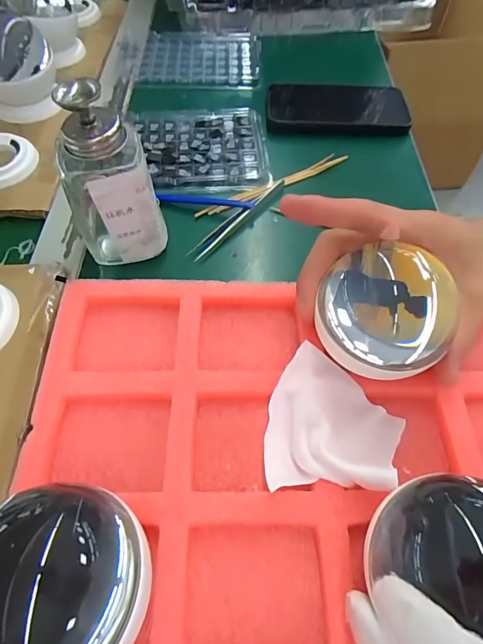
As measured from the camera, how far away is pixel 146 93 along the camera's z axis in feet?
1.49

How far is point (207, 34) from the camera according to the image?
1.670ft

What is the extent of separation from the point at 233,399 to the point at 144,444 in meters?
0.06

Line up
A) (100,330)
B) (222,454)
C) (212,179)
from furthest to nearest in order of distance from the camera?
(212,179)
(100,330)
(222,454)

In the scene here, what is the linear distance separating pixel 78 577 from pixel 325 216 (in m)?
0.20

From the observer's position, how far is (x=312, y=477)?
20.6cm

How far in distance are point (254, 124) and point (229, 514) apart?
0.36 metres

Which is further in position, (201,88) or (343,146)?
(201,88)

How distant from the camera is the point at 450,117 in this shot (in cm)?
123.1

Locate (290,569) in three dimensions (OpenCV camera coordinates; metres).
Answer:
(0.024, 0.122, 0.195)

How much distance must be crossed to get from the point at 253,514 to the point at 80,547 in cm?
8.3

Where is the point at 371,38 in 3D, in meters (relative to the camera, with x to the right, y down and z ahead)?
(0.177, -0.387, 0.539)

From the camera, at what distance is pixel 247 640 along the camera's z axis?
0.18 m

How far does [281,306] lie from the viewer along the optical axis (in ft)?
0.91

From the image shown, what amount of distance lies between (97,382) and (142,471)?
59 mm

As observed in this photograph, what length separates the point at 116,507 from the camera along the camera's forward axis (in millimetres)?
173

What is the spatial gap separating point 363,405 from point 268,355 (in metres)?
0.07

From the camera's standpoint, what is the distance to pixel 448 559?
15.1 cm

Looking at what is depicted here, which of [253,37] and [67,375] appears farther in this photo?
[253,37]

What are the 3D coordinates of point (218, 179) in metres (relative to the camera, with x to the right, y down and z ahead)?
(-0.021, -0.129, 0.359)

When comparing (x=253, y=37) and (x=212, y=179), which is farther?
(x=253, y=37)

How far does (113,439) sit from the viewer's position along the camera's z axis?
227 mm

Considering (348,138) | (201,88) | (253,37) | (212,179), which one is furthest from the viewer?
(253,37)
